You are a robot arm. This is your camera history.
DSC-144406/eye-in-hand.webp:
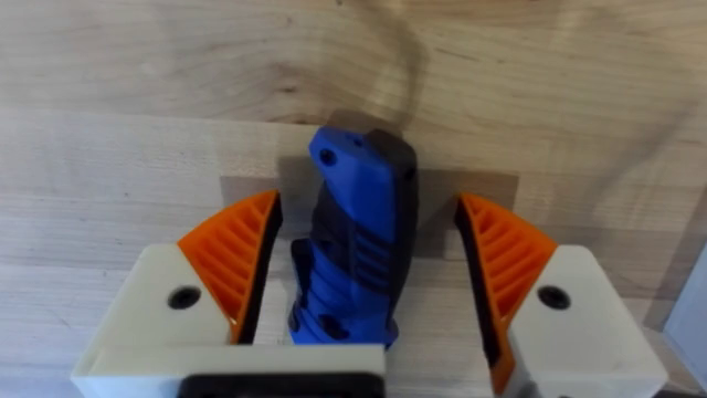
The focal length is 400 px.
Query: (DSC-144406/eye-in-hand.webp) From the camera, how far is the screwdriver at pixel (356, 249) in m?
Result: Roughly 0.172m.
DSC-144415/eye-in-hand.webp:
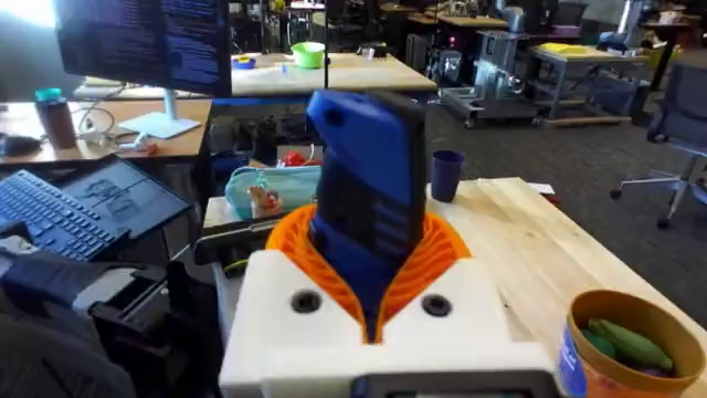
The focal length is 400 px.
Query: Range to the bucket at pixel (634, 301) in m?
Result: Roughly 0.525m.
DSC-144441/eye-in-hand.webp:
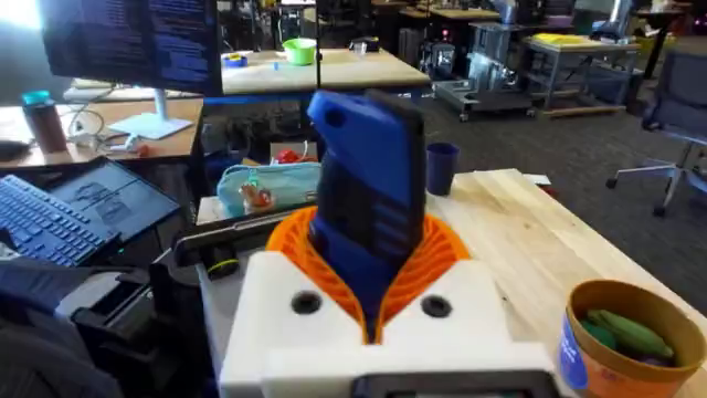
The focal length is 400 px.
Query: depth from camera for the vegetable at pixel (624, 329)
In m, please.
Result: Roughly 0.492m.
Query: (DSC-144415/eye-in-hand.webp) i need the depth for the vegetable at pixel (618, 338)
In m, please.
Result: Roughly 0.502m.
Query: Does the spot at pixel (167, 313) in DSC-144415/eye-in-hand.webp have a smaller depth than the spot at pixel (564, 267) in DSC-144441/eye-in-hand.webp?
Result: Yes.
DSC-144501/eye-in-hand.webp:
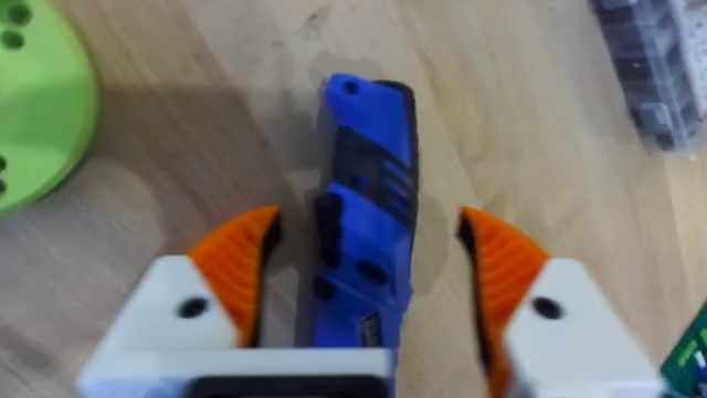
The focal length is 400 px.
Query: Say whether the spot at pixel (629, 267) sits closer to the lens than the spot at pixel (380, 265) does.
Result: No.
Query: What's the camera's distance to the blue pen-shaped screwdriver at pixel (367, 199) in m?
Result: Roughly 0.203m.
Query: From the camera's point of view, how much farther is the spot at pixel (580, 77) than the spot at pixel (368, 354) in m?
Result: Roughly 0.177m.
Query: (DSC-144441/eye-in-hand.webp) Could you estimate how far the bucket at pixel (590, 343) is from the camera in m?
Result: Roughly 0.458m.
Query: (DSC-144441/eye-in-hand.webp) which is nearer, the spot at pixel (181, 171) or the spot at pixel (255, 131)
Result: The spot at pixel (181, 171).
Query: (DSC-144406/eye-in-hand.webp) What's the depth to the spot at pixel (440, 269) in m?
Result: Roughly 0.224m.
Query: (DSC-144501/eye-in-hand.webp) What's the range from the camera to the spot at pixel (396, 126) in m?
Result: Roughly 0.202m.
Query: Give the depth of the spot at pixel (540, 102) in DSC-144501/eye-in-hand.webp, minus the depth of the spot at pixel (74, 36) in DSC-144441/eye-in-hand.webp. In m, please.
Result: -1.057m.
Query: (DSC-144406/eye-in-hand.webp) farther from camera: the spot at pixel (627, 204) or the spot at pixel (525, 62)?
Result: The spot at pixel (627, 204).
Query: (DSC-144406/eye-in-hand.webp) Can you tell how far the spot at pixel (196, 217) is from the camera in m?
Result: Roughly 0.214m.
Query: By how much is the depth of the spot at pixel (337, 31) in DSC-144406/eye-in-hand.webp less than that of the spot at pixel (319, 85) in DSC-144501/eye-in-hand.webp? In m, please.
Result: 0.031m.
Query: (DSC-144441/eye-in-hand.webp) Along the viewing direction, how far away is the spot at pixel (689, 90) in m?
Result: Roughly 2.404m.
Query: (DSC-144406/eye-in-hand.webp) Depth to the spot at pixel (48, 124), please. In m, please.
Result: Roughly 0.194m.
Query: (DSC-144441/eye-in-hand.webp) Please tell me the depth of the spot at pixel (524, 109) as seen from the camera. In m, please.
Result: Roughly 4.442m.
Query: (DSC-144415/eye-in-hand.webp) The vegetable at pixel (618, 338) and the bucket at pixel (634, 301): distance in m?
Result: Roughly 0.057m.
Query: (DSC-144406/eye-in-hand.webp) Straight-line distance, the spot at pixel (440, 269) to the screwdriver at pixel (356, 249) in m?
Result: Roughly 0.072m.
